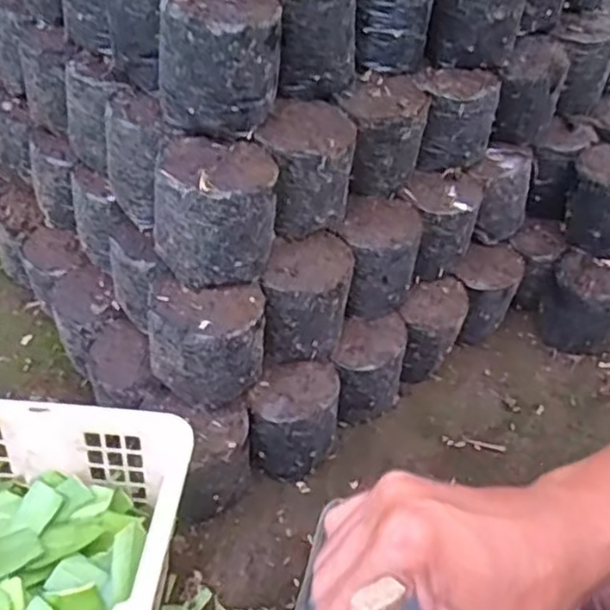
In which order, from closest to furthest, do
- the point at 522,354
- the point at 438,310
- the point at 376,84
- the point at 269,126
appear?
the point at 269,126 < the point at 376,84 < the point at 438,310 < the point at 522,354

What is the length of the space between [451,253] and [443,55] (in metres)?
0.199

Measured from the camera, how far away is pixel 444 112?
662 mm

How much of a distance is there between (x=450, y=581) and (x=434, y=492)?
0.035m

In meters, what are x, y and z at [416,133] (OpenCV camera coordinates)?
(0.104, -0.160, 0.633)

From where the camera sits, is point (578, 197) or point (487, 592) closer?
point (487, 592)

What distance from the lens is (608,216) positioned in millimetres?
726

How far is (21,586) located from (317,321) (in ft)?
1.000

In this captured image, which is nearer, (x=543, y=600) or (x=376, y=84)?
(x=543, y=600)

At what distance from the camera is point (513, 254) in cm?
77.3

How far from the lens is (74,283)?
690mm

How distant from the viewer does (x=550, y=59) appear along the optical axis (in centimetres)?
70.9

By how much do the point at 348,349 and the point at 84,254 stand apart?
0.976 ft

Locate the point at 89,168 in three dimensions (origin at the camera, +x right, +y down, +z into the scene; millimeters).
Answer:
(-213, -135, 668)

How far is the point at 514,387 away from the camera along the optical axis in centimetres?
75.5

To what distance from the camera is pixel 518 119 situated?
730mm

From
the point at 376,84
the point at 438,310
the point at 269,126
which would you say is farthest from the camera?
the point at 438,310

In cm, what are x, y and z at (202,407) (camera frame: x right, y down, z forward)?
(-8.9, 8.8, 58.8)

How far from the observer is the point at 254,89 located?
21.23 inches

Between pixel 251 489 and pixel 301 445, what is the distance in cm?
7.5

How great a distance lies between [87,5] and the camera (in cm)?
62.2

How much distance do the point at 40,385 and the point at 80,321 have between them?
0.105 meters

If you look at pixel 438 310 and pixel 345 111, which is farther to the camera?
pixel 438 310
